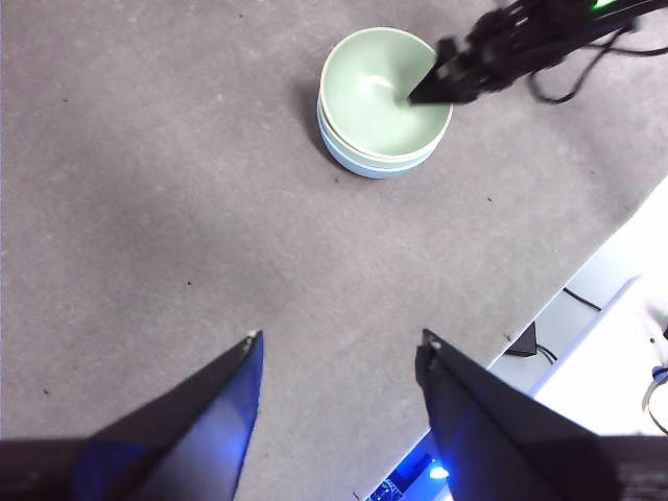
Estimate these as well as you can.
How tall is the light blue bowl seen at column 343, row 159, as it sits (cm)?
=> 4.3
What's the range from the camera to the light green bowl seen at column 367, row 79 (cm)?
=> 55.3
